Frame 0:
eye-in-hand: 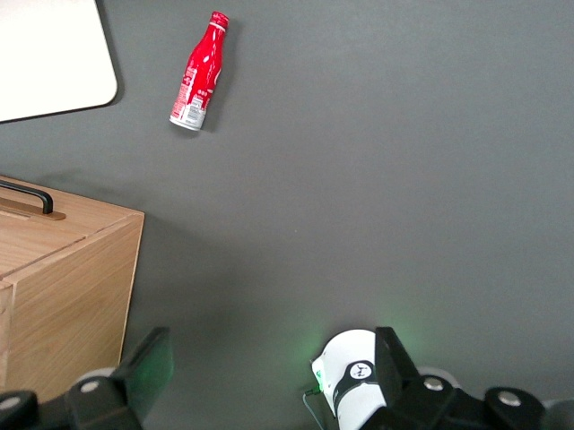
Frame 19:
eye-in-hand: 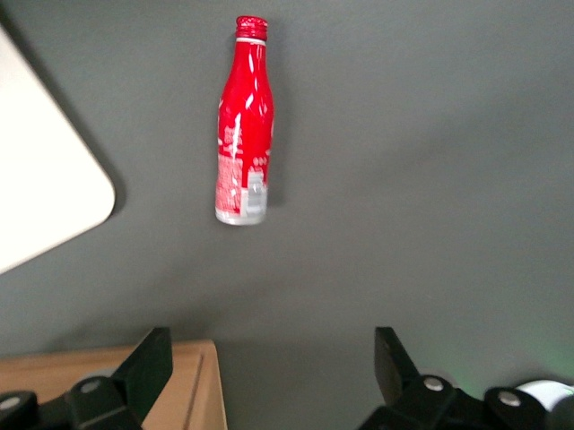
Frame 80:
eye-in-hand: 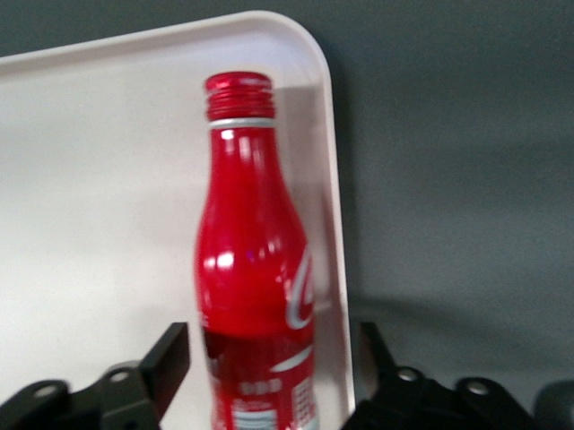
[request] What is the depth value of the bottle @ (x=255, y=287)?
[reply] 130 millimetres
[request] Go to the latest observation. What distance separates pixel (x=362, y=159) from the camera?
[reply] 163 millimetres
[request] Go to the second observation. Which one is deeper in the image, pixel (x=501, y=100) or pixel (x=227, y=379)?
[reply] Pixel (x=227, y=379)
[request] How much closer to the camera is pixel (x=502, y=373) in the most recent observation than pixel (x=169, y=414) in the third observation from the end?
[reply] 583 millimetres
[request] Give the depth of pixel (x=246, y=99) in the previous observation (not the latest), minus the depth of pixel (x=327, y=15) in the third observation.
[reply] 151 millimetres
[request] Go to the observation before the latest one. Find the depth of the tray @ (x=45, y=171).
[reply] 342 millimetres
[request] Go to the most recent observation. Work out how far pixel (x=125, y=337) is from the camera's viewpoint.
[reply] 201 millimetres
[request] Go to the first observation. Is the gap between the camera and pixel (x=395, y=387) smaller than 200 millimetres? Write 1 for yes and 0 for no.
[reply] 1
